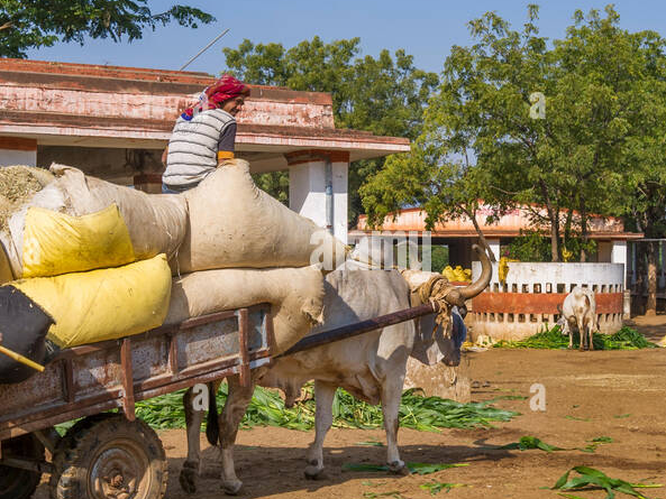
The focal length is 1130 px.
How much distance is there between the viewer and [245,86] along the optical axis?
9.11 m

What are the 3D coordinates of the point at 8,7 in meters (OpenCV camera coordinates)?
(-7.30, -5.45, 26.05)

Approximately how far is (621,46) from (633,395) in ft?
54.5

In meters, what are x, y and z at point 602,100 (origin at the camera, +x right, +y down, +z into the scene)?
(6.68, -3.69, 28.00)

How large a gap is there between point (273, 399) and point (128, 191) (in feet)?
21.9

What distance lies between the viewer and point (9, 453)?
7525mm

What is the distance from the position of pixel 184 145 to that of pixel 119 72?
9.47m

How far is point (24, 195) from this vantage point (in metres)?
7.08

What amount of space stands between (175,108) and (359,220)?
24053 mm

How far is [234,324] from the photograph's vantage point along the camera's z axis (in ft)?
25.7

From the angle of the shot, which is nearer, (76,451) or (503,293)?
(76,451)

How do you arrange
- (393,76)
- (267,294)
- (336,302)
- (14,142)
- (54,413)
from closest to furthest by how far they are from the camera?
1. (54,413)
2. (267,294)
3. (336,302)
4. (14,142)
5. (393,76)

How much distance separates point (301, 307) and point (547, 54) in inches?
916

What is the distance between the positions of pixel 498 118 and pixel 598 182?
9.94 ft

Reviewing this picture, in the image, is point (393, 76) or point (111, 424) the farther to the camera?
point (393, 76)

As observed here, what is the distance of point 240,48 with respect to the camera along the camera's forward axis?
50575 mm

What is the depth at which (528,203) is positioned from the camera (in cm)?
2966

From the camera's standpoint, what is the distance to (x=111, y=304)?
6794 mm

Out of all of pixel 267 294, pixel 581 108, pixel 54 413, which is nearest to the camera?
pixel 54 413

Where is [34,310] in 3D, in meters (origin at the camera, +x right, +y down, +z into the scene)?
(-1.65, 0.34, 6.28)

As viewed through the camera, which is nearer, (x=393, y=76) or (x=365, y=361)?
(x=365, y=361)

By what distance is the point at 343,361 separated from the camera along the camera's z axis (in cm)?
958

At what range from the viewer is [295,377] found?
9.48 m
